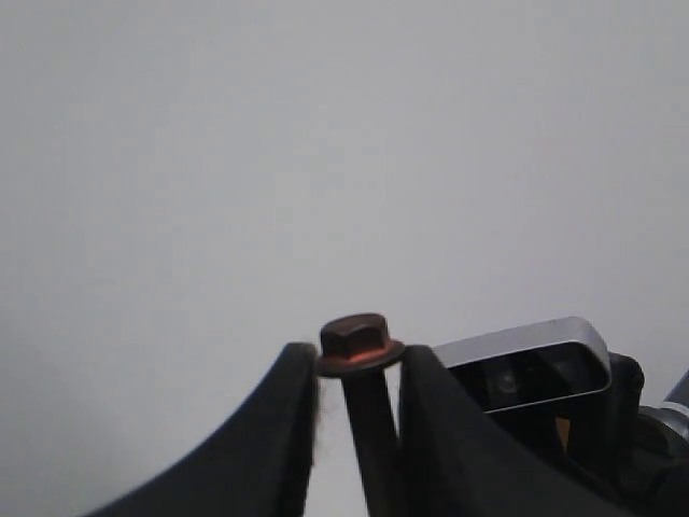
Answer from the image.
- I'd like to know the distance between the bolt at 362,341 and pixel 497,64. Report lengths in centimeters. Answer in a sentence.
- In the real scene, the bolt at 362,341 and pixel 497,64 are separated by 51.8cm, point to point.
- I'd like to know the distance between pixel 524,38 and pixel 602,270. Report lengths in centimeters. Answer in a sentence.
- In the real scene, pixel 524,38 and pixel 602,270 are separated by 26.3cm, point to point.
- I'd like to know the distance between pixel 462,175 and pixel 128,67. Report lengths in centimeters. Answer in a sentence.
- In the real scene, pixel 462,175 and pixel 128,67 are separated by 42.0cm, point to point.
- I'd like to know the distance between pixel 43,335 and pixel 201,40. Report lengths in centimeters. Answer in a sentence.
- In the real scene, pixel 43,335 and pixel 201,40 are separated by 46.8cm, point to point.
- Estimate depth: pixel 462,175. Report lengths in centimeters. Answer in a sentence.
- Pixel 462,175 is at a depth of 59.6cm.
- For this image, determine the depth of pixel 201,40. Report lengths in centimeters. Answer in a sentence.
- From the look of it, pixel 201,40 is 62.3cm from the camera.
